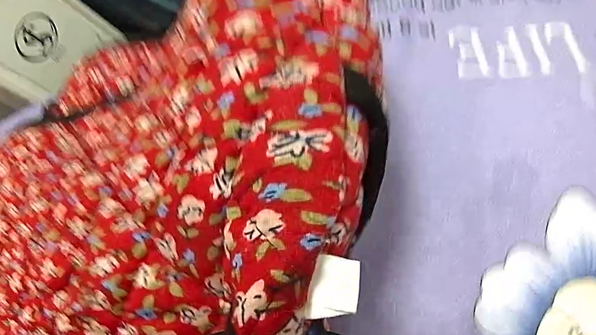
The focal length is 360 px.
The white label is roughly 15 millimeters across.
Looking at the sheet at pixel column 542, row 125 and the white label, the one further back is the sheet.
